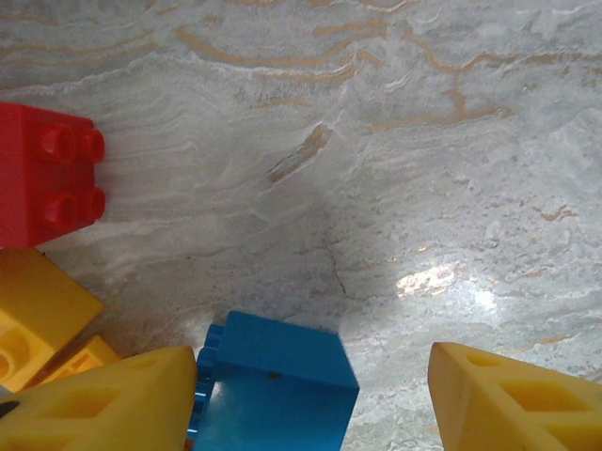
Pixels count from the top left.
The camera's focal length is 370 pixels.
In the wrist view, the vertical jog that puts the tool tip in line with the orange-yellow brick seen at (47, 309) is 9 millimeters up.
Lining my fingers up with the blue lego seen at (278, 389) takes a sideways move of 8 millimeters to the left.
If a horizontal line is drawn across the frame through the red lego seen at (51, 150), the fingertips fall below it.
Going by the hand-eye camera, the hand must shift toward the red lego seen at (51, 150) up.
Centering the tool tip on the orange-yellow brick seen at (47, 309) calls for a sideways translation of 71 millimeters to the left.
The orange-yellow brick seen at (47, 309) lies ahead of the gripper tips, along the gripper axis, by 9 millimeters.
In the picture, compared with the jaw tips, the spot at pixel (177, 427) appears lower.
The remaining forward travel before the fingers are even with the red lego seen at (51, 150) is 13 millimeters.
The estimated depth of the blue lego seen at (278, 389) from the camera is 92 millimeters.
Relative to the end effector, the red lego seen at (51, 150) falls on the left.
